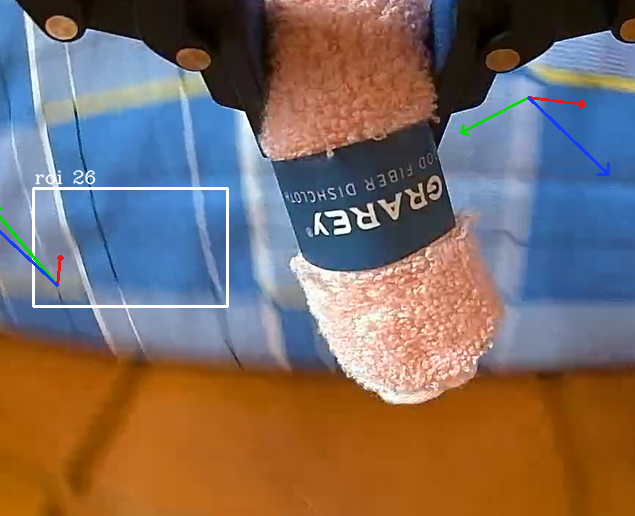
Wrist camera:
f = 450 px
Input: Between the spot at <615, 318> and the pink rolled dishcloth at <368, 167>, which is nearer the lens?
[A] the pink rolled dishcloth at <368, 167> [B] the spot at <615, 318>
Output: A
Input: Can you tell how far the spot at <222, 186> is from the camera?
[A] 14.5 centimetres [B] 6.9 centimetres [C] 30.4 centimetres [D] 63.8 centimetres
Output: C
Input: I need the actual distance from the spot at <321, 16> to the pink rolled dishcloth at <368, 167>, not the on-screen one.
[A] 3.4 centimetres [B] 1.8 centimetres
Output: A
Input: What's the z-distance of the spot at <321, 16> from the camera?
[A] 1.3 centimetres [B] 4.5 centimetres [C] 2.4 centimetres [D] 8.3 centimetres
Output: D
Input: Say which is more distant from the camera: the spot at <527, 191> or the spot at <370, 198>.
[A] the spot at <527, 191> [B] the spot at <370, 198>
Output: A
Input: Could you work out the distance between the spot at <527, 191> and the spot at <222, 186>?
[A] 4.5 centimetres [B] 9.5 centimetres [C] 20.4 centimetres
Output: C
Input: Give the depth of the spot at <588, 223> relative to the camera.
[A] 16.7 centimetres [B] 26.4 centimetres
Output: B
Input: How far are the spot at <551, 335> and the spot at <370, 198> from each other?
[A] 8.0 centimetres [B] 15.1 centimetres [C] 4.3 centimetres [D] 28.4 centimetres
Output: D
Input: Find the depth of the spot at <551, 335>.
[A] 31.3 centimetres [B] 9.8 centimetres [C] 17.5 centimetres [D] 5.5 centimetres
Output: A
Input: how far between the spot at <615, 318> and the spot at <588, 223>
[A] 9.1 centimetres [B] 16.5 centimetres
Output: A
